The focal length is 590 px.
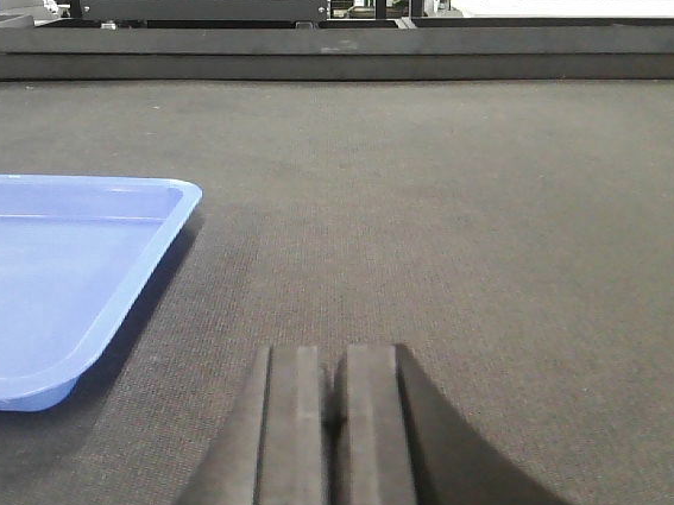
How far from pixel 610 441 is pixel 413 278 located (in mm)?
163

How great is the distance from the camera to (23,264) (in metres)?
0.412

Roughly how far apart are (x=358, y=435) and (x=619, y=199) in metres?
0.510

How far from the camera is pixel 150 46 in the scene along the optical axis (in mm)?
902

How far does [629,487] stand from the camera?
0.844 ft

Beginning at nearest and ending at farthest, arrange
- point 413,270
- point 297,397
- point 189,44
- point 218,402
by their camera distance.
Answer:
point 297,397 < point 218,402 < point 413,270 < point 189,44

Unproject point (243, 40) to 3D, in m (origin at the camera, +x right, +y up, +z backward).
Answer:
(-0.146, 0.329, -0.900)

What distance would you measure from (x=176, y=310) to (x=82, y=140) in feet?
1.284

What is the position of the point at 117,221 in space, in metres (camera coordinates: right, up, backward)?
(-0.178, 0.025, -0.473)

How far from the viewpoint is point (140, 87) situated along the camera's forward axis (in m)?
0.894

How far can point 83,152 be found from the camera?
0.631 metres

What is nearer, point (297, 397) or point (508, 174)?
point (297, 397)

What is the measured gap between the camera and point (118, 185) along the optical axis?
0.478m

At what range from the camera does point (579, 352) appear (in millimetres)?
337

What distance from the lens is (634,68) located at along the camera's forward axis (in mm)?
921

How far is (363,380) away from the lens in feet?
0.327

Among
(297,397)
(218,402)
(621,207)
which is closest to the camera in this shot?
(297,397)

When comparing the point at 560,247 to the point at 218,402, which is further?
the point at 560,247

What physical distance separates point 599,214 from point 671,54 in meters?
0.580

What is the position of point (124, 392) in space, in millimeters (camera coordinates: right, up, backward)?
(-108, -71, -301)

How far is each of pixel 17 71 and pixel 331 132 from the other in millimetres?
563

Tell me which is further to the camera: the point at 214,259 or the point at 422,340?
the point at 214,259

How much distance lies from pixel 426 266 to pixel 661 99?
590 mm
